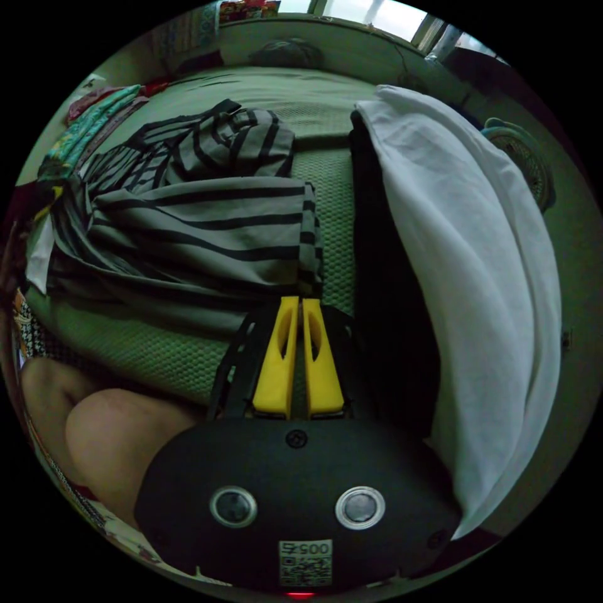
Is the point at (348, 268) farther from the camera than the point at (340, 434)? Yes or no? Yes
Distance of the point at (235, 448) from the lens? 41 mm
Can you estimate how far the point at (313, 443) is from the point at (342, 377)? 31 mm
The point at (330, 225) and the point at (348, 268): distance? 49 mm
Which of the point at (313, 443) and the point at (330, 225) is at the greater distance from the camera? The point at (330, 225)
Measured from the camera, is the point at (342, 377) farther than the point at (196, 385)? Yes or no? No
Give me the direct distance from the point at (340, 434) to the point at (196, 385). 129 mm
